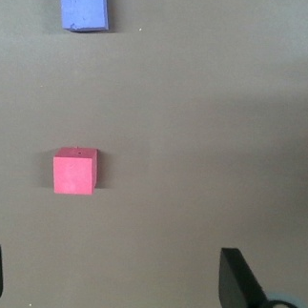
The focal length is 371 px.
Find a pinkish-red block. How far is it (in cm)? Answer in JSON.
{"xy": [75, 171], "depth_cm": 56.6}
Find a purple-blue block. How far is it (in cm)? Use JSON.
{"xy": [84, 9], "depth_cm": 52.1}
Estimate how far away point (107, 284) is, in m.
0.669
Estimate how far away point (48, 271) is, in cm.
66.6
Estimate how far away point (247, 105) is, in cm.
60.4
